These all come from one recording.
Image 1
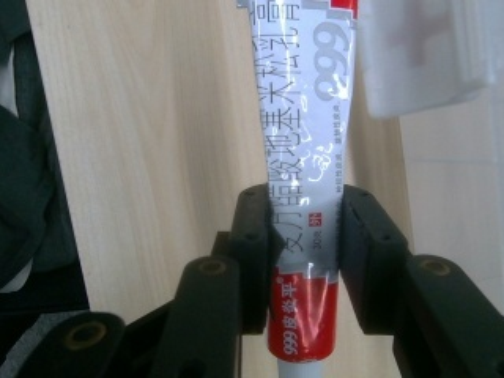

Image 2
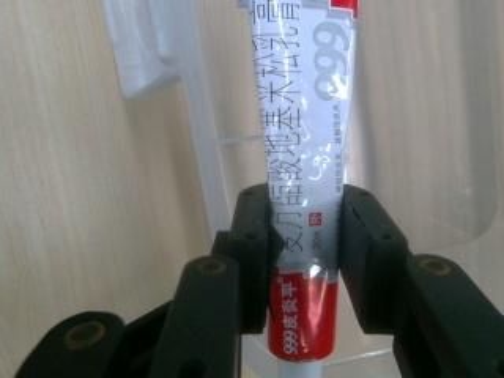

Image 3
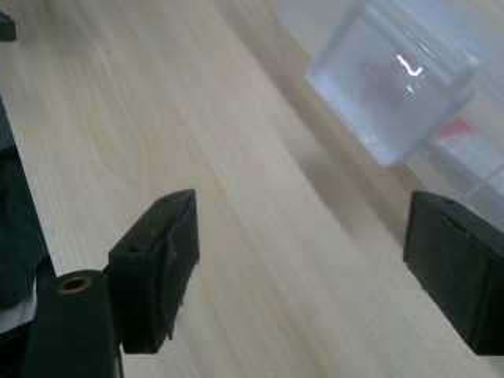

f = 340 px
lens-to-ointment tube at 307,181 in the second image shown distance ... 84 mm.
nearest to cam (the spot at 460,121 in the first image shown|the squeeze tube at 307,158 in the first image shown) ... The squeeze tube at 307,158 in the first image shown.
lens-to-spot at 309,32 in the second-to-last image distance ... 75 mm.
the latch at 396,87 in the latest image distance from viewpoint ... 147 mm.
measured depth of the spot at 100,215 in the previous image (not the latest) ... 219 mm.
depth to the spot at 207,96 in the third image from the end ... 213 mm.
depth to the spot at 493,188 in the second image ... 227 mm.
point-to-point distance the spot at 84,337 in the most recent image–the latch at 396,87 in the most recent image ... 146 mm.
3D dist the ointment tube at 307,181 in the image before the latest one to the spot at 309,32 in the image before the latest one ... 34 mm.
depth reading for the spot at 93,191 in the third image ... 223 mm.
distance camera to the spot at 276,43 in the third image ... 258 mm.
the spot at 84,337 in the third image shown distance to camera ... 54 mm.
